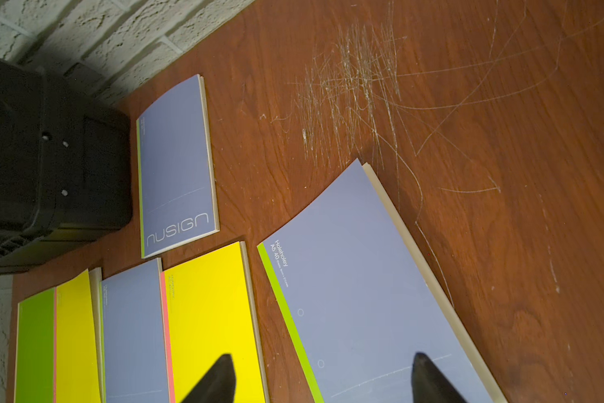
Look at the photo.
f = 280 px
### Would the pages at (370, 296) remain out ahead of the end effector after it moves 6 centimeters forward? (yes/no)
yes

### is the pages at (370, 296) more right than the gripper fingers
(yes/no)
yes

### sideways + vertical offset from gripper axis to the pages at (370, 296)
3.7 centimeters right; 8.3 centimeters down

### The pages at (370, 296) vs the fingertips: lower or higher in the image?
higher

